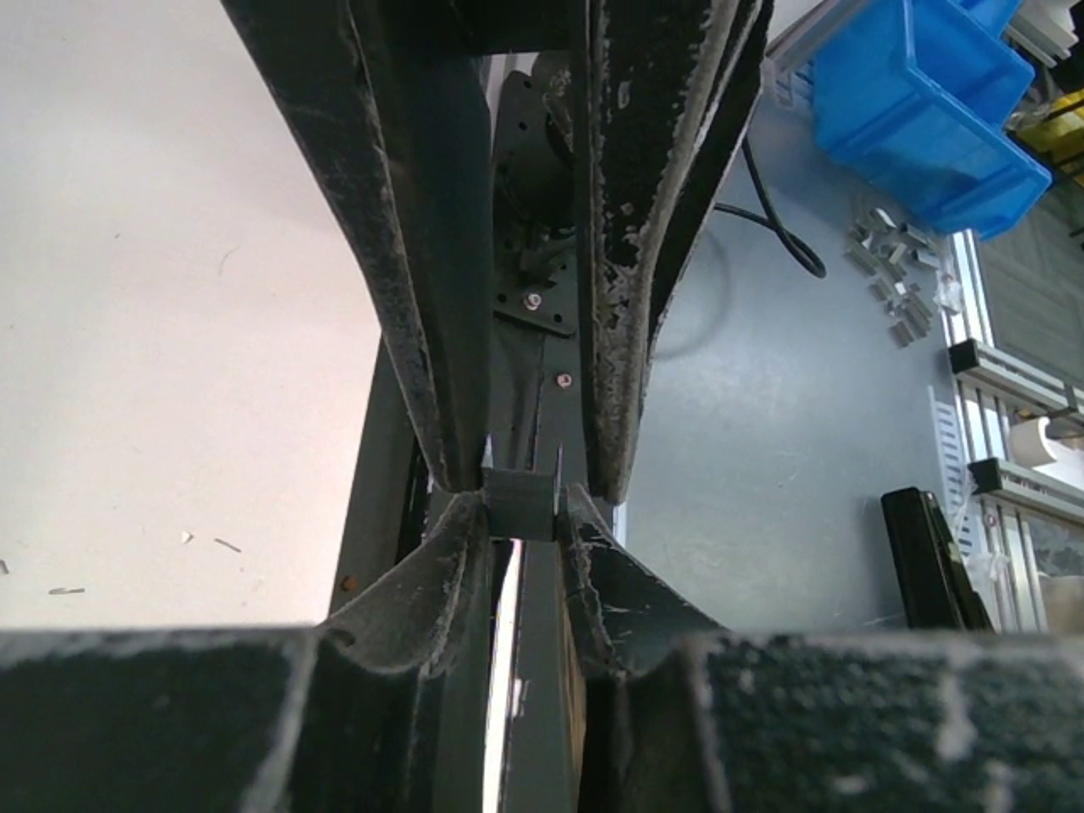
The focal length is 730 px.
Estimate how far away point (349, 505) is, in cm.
37.7
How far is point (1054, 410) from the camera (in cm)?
76.3
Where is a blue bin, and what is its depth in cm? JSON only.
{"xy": [920, 80], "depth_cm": 60.8}
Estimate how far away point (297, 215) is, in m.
0.410
